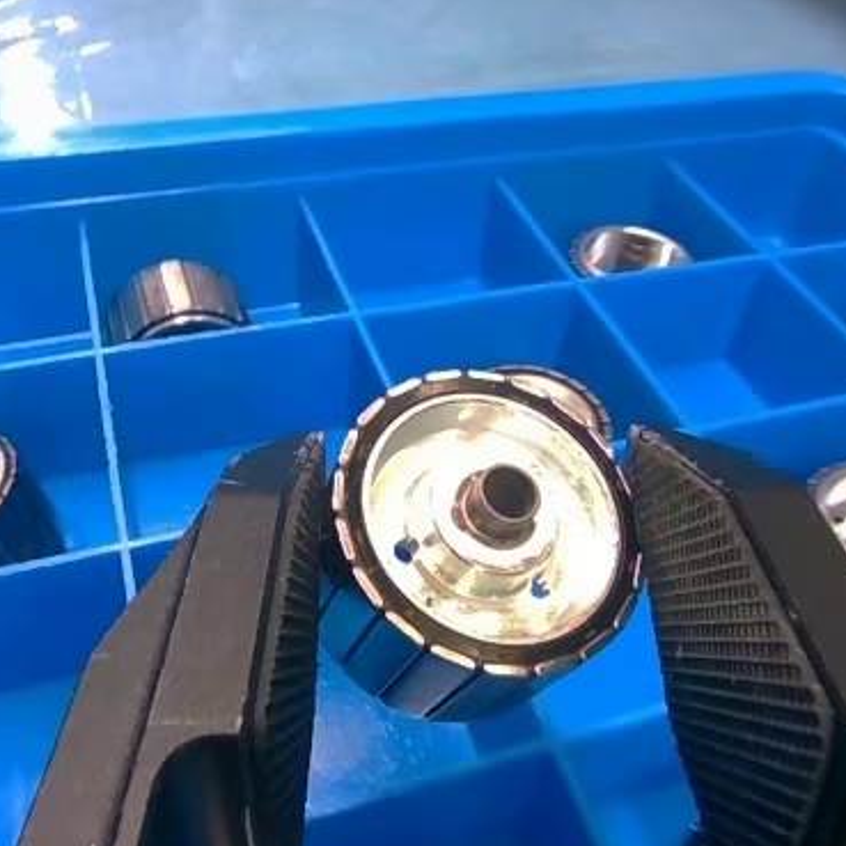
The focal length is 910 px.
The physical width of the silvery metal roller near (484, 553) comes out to 0.03 metres.
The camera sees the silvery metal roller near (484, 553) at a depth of 0.09 metres.
